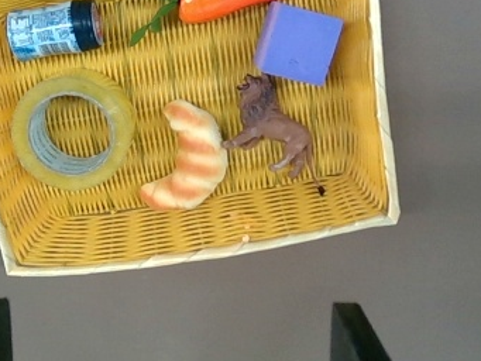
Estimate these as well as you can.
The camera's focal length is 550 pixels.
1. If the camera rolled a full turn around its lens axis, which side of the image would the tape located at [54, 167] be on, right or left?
left
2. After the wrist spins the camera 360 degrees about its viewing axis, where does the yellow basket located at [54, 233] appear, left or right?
left
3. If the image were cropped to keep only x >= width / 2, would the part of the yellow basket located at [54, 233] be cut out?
yes
